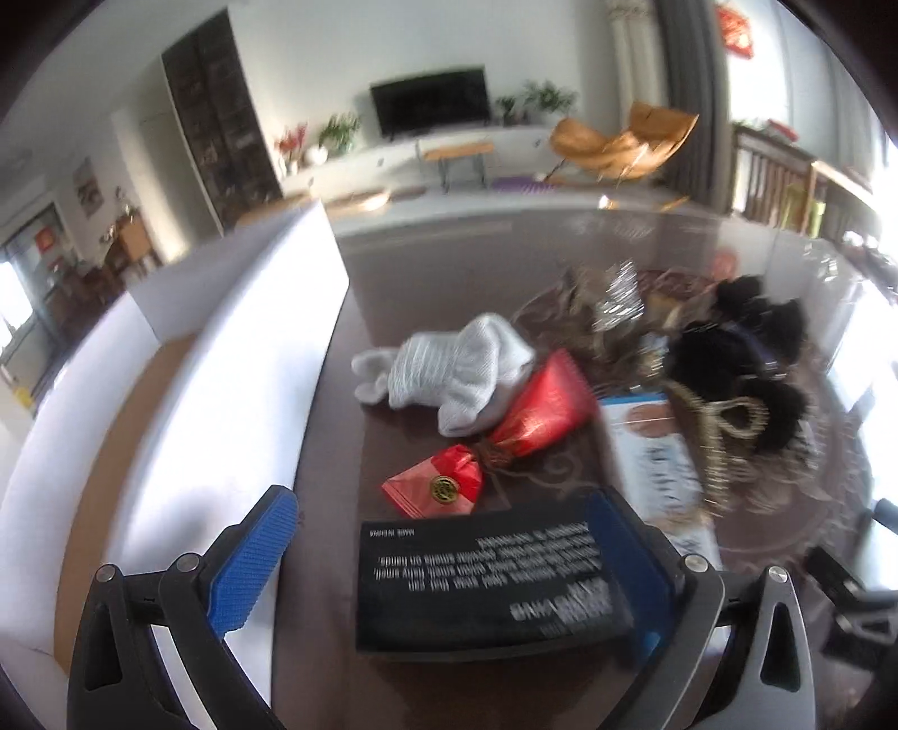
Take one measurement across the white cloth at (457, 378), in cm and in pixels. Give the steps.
True size ~ 8.8 cm
Opposite edges: (388, 399), (534, 357)
Size in the image = sqrt((534 - 388)**2 + (399 - 357)**2) = 152 px
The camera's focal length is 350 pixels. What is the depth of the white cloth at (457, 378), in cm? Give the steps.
Depth = focal length * true size / size in the image = 350 * 8.8 / 152 = 20.3 cm
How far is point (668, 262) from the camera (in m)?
0.293
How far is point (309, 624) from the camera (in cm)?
13.6
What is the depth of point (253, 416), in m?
0.163
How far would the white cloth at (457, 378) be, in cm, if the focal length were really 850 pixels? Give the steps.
Depth = focal length * true size / size in the image = 850 * 8.8 / 152 = 49.2 cm
